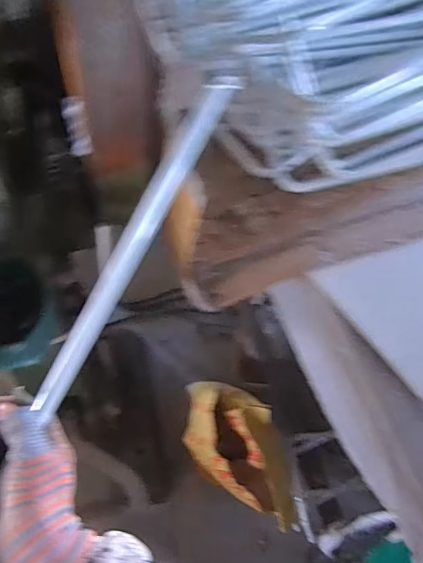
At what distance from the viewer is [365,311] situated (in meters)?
0.694

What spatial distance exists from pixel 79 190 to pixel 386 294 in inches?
20.02

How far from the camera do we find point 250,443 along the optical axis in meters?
0.973

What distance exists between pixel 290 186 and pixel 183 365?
78.2cm

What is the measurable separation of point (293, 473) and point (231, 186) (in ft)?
2.122

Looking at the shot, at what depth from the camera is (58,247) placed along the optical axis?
2.616 ft

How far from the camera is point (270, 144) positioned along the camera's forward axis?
2.624 ft

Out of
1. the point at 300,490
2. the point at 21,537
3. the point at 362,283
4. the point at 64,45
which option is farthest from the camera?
the point at 300,490

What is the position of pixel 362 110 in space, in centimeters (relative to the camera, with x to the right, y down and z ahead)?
(21.6, -24.0, 81.5)

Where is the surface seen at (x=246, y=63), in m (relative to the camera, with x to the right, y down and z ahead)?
(0.042, -0.313, 0.811)

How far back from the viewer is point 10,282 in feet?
2.065

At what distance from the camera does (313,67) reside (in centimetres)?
81.0

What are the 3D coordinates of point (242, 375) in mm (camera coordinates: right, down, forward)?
(81, 275, 1315)

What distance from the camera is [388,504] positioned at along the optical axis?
642 mm

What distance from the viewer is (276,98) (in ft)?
2.632

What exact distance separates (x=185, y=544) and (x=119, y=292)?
0.933m

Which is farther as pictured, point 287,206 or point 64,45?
point 287,206

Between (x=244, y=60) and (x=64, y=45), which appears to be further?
(x=244, y=60)

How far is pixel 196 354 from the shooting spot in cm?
146.3

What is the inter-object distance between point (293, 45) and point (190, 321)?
2.683 feet

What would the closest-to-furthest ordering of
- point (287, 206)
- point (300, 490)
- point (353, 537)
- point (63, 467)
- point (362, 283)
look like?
point (63, 467) < point (362, 283) < point (287, 206) < point (353, 537) < point (300, 490)

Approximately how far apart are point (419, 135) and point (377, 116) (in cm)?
9.4

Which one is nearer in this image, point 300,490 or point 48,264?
point 48,264
